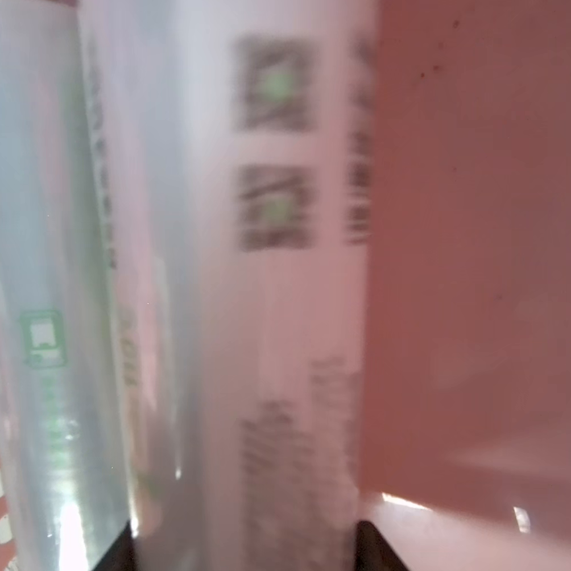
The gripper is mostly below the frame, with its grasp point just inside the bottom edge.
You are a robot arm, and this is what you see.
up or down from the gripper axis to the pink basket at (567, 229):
up
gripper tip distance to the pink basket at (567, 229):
9.7 centimetres
